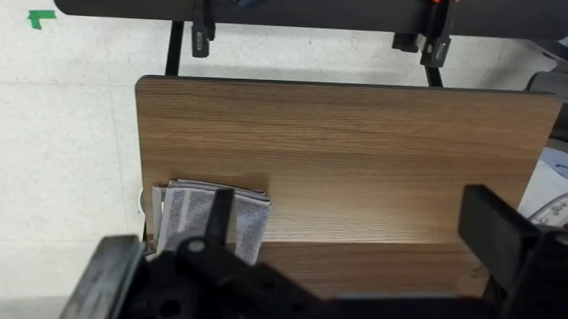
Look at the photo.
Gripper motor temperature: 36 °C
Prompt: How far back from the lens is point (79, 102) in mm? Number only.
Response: 1339

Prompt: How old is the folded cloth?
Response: Can't tell from a photo.

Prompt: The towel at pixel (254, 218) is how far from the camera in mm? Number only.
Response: 659

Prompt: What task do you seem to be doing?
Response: I seem to be handling or folding a cloth on a wooden surface.

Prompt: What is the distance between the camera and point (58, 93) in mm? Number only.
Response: 1319

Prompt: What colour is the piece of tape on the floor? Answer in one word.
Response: Green

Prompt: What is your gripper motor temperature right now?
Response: My gripper motor temperature is 36 °C.

